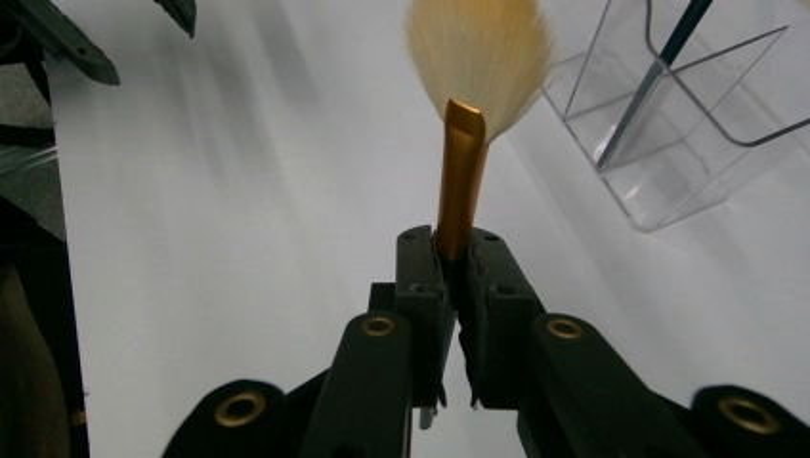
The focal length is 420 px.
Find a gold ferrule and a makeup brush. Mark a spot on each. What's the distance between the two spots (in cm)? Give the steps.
Gold ferrule: at (465, 147), depth ≈ 8.2 cm
Makeup brush: at (490, 71), depth ≈ 7.8 cm
Difference across the image ≈ 1.4 cm
Depth difference = 8.2 - 7.8 = 0.4 cm
Total distance = √(difference across the image² + depth difference²) = √(1.4² + 0.4²) = 1.5 cm
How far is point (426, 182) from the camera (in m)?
0.25
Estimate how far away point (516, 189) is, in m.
0.24
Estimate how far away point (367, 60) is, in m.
0.29
